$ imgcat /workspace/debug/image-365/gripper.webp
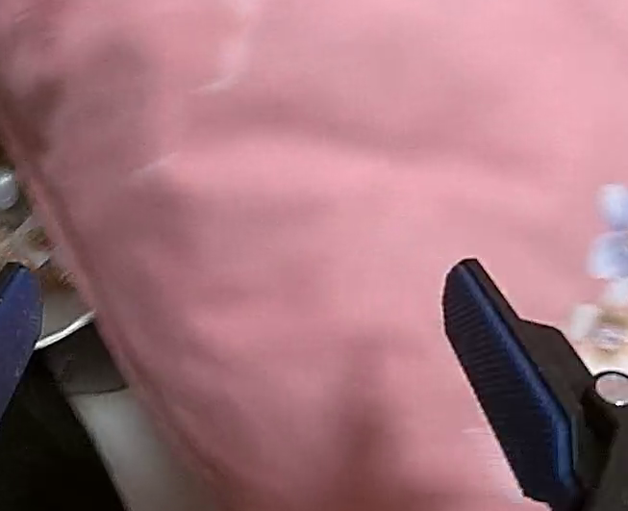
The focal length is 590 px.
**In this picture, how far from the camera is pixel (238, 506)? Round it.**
Around 0.23 meters.

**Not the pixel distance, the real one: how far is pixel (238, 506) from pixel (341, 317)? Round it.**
Around 0.11 meters.

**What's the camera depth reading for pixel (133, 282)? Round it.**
Around 0.21 meters.

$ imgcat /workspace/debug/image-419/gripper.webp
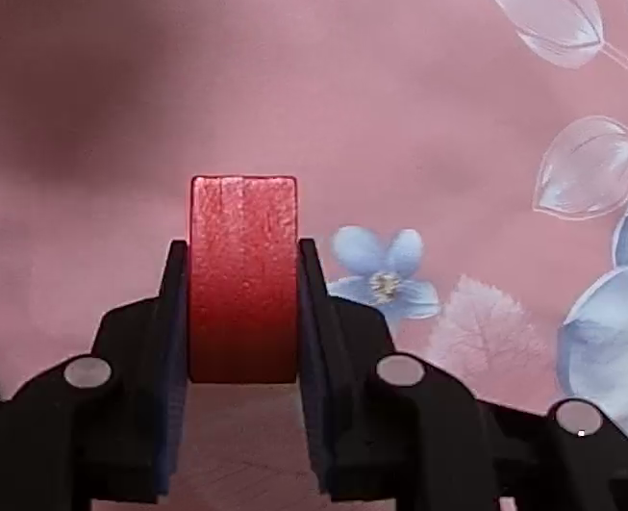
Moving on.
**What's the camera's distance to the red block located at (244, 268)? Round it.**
Around 0.11 meters.

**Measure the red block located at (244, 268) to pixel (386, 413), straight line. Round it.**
Around 0.04 meters.

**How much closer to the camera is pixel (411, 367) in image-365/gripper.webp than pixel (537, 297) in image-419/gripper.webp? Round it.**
0.04 meters.

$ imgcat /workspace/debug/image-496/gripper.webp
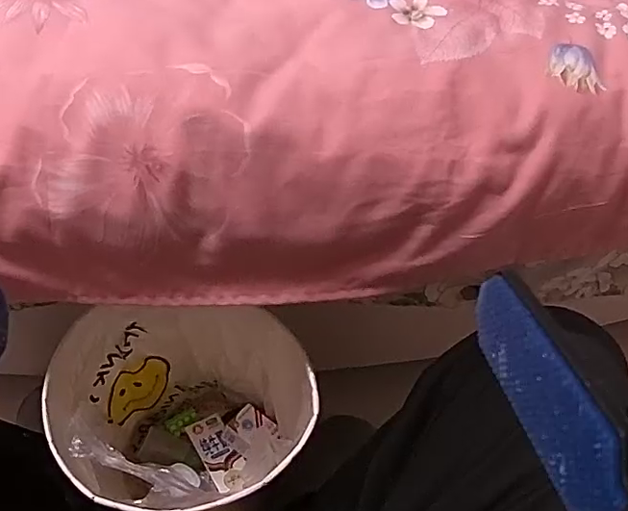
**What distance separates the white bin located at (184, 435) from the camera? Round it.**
Around 0.74 meters.

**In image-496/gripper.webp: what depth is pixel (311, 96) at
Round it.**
Around 0.40 meters.

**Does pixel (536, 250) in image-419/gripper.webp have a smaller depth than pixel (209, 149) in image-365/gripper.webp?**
No.

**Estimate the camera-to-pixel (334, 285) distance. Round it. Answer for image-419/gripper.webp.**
Around 0.21 meters.

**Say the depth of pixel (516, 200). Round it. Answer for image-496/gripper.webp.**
Around 0.41 meters.

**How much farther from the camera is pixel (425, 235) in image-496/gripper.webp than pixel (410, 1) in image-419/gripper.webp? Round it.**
0.22 meters.

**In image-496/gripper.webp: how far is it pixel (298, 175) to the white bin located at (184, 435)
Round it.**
Around 0.48 meters.

